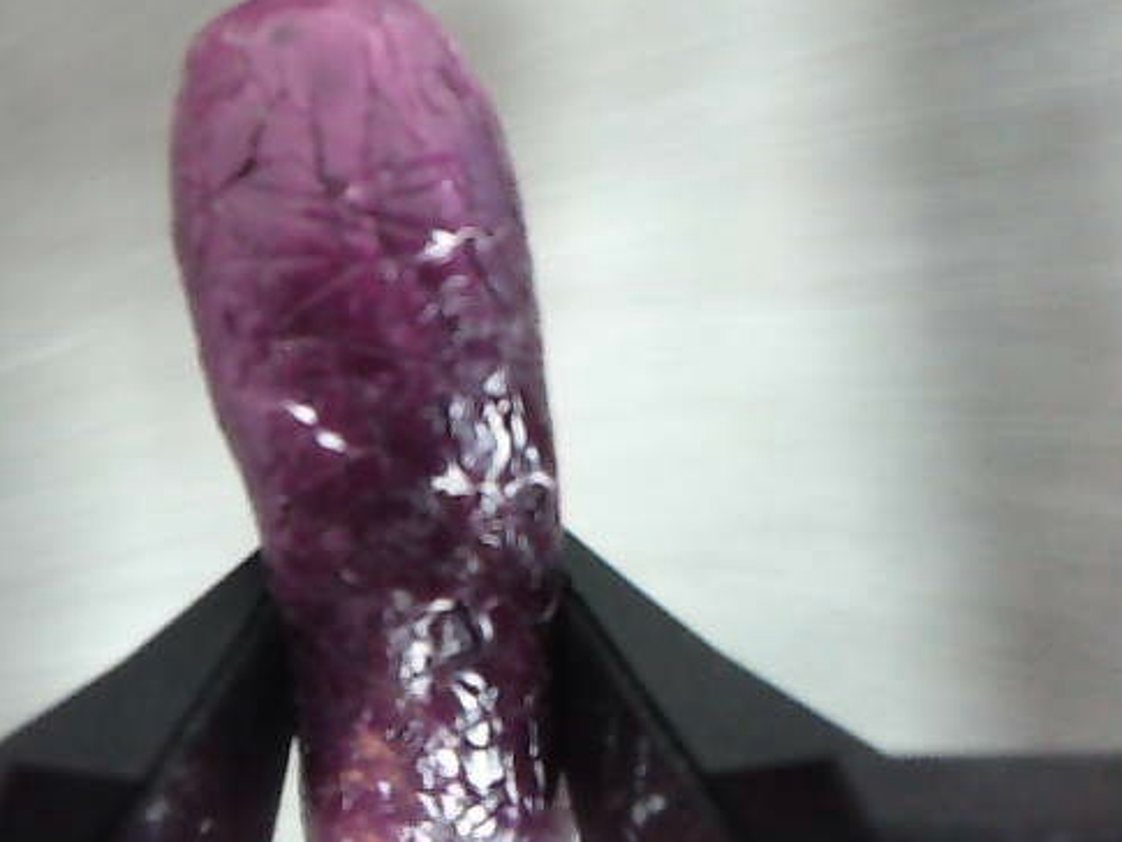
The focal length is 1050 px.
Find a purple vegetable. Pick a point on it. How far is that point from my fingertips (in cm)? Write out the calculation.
Where the fingertips would meet: pixel (421, 560), depth ≈ 13.3 cm
Purple vegetable: pixel (345, 195), depth ≈ 8.8 cm
Forward = object depth - fingertip depth = 8.8 - 13.3 = -4.5 cm
Right of the fingertips ≈ -0.6 cm
Down from the fingertips ≈ -4.0 cm
Distance = sqrt(forward^2 + right^2 + down^2) = sqrt((-4.5)^2 + (-0.6)^2 + (-4.0)^2) = 6.1 cm
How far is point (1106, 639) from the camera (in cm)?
26.6
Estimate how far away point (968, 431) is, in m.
0.249
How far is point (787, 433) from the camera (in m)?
0.239
